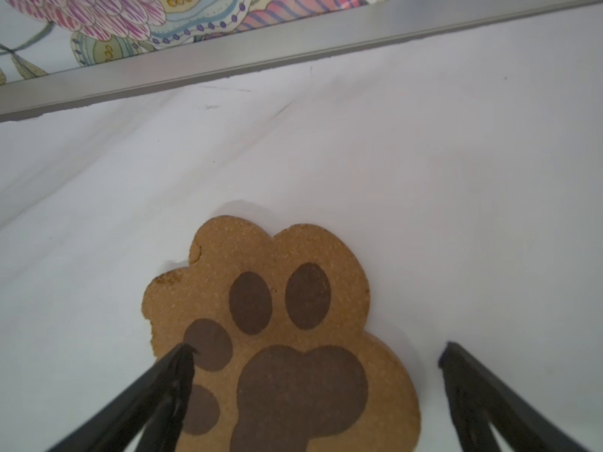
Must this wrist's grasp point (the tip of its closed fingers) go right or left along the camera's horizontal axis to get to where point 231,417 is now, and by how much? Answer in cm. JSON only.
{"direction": "left", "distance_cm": 3.3}

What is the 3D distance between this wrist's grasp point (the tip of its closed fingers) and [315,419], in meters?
0.028

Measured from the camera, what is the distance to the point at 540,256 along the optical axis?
0.090 meters

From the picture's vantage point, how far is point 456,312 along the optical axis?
97mm

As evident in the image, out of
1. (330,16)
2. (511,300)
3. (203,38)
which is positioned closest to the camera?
(511,300)

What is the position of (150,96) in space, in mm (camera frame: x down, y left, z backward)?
(-67, 83, -141)

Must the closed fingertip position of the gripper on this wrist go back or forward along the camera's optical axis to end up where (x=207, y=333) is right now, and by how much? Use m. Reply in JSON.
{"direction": "forward", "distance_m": 0.022}

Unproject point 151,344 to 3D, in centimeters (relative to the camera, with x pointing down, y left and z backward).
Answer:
(5.1, 6.9, -12.5)

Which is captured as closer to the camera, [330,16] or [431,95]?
[431,95]

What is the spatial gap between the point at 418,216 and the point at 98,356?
0.557 ft

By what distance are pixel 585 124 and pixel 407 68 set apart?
0.071 metres

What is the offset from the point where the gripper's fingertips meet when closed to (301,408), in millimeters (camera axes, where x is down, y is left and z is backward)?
(23, 4, -10)

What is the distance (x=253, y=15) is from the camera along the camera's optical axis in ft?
0.477

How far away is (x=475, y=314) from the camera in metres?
0.095

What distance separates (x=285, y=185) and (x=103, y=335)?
11.9 cm

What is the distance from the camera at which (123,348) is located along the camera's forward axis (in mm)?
135

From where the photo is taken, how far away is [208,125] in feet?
0.430

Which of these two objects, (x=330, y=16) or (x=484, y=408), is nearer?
(x=484, y=408)

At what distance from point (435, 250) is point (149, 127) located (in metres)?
0.154

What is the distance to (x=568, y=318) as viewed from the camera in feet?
0.287

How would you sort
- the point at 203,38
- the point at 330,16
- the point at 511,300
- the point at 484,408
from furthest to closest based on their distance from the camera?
the point at 203,38, the point at 330,16, the point at 511,300, the point at 484,408

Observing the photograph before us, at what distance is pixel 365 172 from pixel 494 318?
2.87 inches

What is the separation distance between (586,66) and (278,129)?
0.127 m

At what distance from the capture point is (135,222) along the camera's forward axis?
13.8 centimetres

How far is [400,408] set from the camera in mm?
97

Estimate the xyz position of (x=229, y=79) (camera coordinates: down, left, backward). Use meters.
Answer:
(-0.072, 0.037, -0.130)

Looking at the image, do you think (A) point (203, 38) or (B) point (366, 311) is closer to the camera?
(B) point (366, 311)
